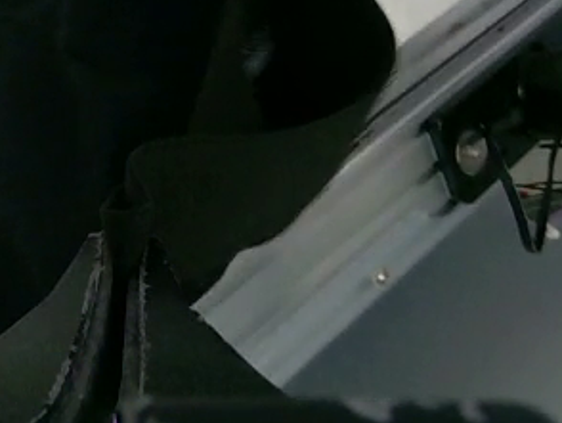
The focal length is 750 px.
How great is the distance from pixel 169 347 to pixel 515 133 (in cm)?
48.4

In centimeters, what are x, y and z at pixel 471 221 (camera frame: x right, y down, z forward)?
(12.6, 0.6, 53.6)

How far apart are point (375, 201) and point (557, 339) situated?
0.757 ft

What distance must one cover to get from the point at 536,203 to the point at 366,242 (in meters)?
0.16

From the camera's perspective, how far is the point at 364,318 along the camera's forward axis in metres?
0.48

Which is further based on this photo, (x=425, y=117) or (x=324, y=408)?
(x=425, y=117)

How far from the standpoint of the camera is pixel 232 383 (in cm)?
7.9

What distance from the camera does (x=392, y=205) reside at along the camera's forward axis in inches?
19.22

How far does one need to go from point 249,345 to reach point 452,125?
0.19 meters

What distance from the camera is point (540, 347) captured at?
607mm

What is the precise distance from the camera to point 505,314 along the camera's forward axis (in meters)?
0.57

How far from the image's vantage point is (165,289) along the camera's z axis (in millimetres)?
110

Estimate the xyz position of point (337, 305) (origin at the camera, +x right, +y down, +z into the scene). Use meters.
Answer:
(0.032, 0.056, 0.469)

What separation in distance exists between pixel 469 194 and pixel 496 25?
0.376 ft

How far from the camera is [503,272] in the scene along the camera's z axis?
1.853ft

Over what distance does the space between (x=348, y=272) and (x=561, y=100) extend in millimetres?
179

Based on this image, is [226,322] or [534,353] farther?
[534,353]

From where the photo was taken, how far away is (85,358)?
8.5 centimetres

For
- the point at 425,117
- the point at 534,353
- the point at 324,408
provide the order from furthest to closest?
the point at 534,353 > the point at 425,117 > the point at 324,408

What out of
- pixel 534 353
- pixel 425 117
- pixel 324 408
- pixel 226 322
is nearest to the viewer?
pixel 324 408

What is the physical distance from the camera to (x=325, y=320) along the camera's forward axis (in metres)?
0.47

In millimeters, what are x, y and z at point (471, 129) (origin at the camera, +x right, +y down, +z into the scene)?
(120, -54, 508)

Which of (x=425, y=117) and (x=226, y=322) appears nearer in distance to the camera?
(x=226, y=322)
